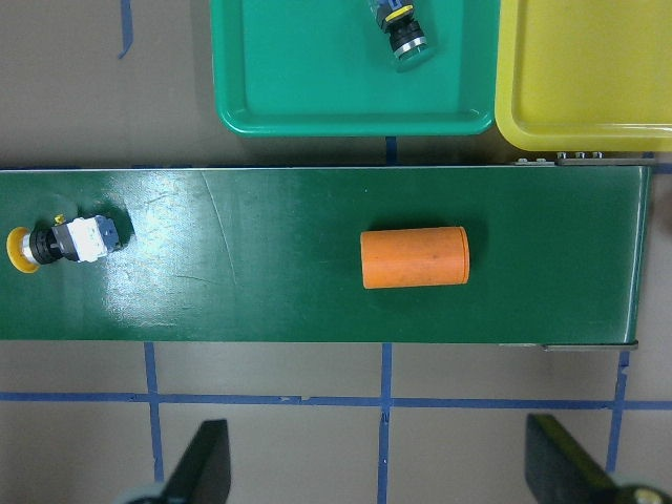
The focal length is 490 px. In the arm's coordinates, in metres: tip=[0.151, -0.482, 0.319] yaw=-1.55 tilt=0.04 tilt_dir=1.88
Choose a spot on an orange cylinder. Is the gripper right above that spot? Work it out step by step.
Orange cylinder: pixel (431, 256)
Going straight down, the gripper lands at: (366, 289)
Gap right in the image ≈ 0.050 m
Gap up in the image ≈ 0.025 m
Image right, in the arm's axes = (cos(yaw), sin(yaw)) = (cos(-1.55), sin(-1.55)) = (0.021, -1.000)
Image up, in the arm's axes = (-sin(yaw), cos(yaw)) = (1.000, 0.021)
Move = gap right × image right + gap up × image up = 0.050 × (0.021, -1.000) + 0.025 × (1.000, 0.021) = (0.026, -0.049) m
Target = tip + move = (0.151, -0.482) + (0.026, -0.049) = (0.177, -0.531) m
Distance to move = √(0.026² + (-0.049)²) = 0.055 m
Lined up (within 0.02 m)? 0.055 ≥ 0.02, so no
